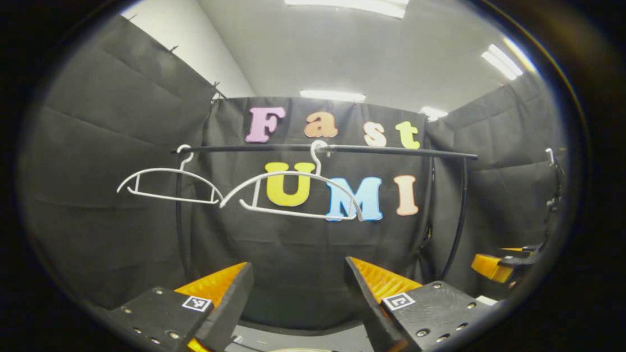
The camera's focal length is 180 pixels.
Query: How far away from the viewer does the spot at pixel (x=383, y=94) sit? Answer in a sentence.
Result: The camera is separated from the spot at pixel (x=383, y=94) by 9.2 ft.
Query: How far away from the viewer does the spot at pixel (x=301, y=155) sit? Answer in a sentence.
Result: The camera is separated from the spot at pixel (x=301, y=155) by 4.0 ft.
Query: How far away from the viewer does the spot at pixel (x=198, y=68) sit? Answer in a sentence.
Result: The camera is separated from the spot at pixel (x=198, y=68) by 4.0 ft.
Query: How far away from the viewer does the spot at pixel (x=236, y=72) sit? Answer in a sentence.
Result: The camera is separated from the spot at pixel (x=236, y=72) by 6.8 ft.
Query: How far away from the viewer does the spot at pixel (x=417, y=147) sit? Answer in a sentence.
Result: The camera is separated from the spot at pixel (x=417, y=147) by 4.2 ft.
Query: How far away from the viewer does the spot at pixel (x=264, y=89) sit? Answer in a sentence.
Result: The camera is separated from the spot at pixel (x=264, y=89) by 9.6 ft.
Query: Depth estimate for the spot at pixel (x=213, y=254), please. Answer in a sentence.
Result: As far as I can tell, the spot at pixel (x=213, y=254) is 3.1 ft from the camera.
